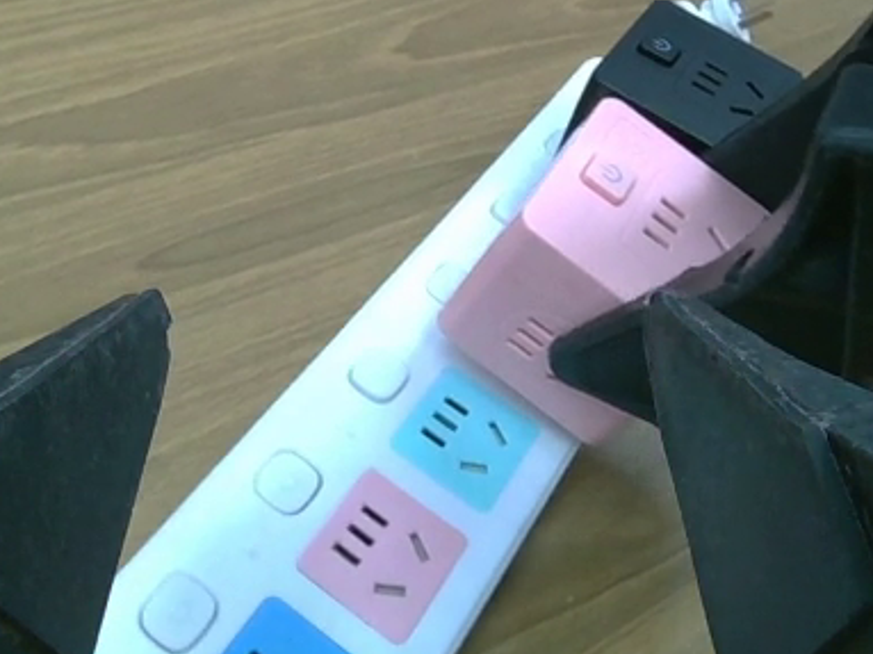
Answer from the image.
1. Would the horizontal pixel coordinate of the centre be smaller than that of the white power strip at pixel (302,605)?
no
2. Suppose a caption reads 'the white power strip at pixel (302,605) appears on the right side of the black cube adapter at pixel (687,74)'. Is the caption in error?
yes
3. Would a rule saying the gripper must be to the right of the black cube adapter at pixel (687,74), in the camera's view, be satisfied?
no
